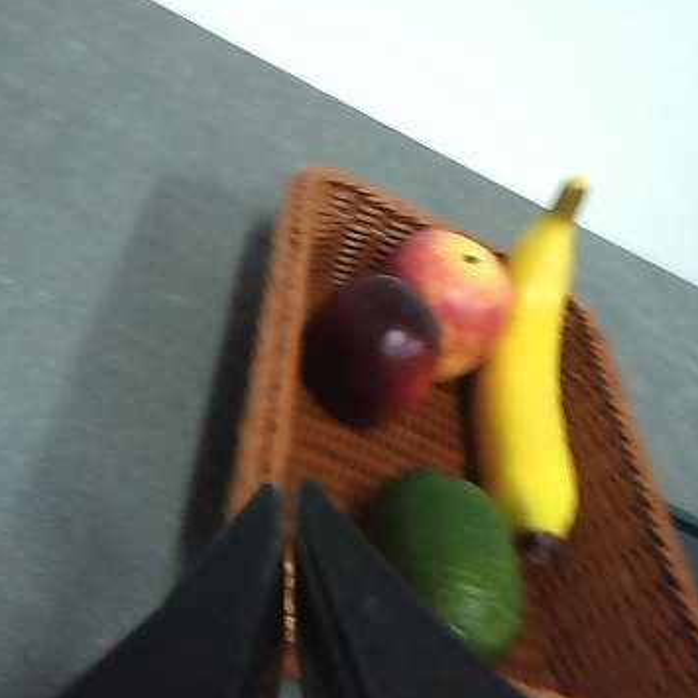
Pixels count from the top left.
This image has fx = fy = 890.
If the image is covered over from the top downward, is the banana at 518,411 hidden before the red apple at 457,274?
no
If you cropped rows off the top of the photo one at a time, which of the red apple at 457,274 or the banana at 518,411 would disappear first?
the red apple
